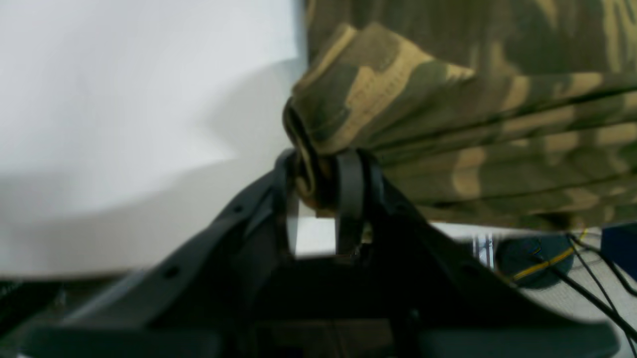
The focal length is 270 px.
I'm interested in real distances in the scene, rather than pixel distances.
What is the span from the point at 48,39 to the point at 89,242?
138 millimetres

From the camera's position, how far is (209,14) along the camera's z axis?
0.144 metres

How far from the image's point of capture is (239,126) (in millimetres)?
154

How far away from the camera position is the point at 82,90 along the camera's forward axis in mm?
169

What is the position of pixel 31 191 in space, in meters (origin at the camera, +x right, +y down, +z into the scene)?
(-0.218, 0.007, 0.197)

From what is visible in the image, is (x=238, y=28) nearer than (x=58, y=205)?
Yes

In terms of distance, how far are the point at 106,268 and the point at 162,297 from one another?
0.654ft

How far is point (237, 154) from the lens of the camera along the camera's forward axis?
0.158 m

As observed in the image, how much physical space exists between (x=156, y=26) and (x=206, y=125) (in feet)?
0.199

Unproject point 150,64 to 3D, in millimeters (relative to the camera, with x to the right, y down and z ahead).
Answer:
(-102, -68, 157)

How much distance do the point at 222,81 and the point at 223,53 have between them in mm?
14

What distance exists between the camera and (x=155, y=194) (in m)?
0.176

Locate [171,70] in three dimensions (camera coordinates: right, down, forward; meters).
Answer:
(-0.087, -0.064, 0.155)

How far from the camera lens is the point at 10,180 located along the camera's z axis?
197 millimetres

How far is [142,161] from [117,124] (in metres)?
0.028

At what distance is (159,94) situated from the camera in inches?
6.27

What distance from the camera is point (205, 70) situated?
0.494 feet

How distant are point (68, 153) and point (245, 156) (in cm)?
13.1

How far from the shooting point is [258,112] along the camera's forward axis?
0.150 metres
